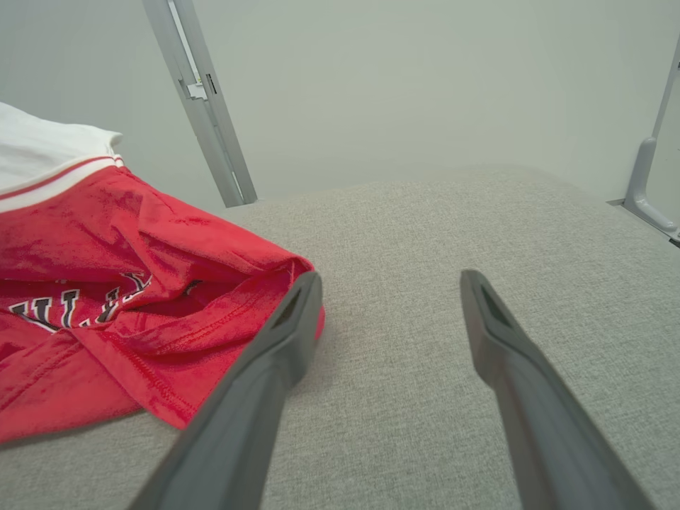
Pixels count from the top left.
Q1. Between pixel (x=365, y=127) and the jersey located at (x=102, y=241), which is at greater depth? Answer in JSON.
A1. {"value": "pixel (x=365, y=127)"}

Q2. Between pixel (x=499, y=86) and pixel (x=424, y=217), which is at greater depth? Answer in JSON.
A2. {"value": "pixel (x=499, y=86)"}

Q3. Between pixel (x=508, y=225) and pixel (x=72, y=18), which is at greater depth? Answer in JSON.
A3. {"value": "pixel (x=72, y=18)"}

